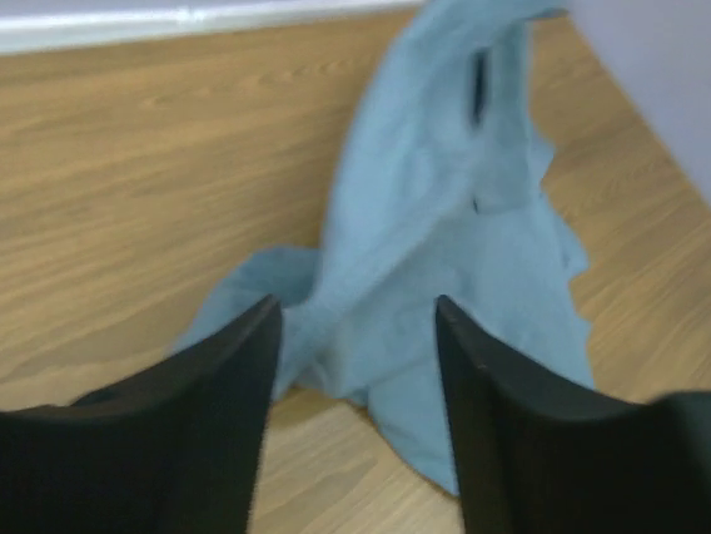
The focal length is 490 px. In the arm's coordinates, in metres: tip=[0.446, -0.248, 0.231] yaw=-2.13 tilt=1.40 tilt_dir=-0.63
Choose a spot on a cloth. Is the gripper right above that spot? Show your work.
Cloth: pixel (461, 241)
Where the gripper would land: (247, 419)
Error right in the image: about 0.158 m
Error up in the image: about 0.152 m
Image right, in the arm's axes = (cos(yaw), sin(yaw)) = (cos(-2.13), sin(-2.13)) = (-0.531, -0.848)
Image up, in the arm's axes = (-sin(yaw), cos(yaw)) = (0.848, -0.531)
Move = error right * image right + error up * image up = 0.158 * (-0.531, -0.848) + 0.152 * (0.848, -0.531) = (0.045, -0.215) m
Goal = tip + move = (0.446, -0.248) + (0.045, -0.215) = (0.491, -0.463) m
Length of the move = sqrt(0.045^2 + (-0.215)^2) = 0.220 m
Lined up (within 0.02 m)? 0.220 >= 0.02, so no
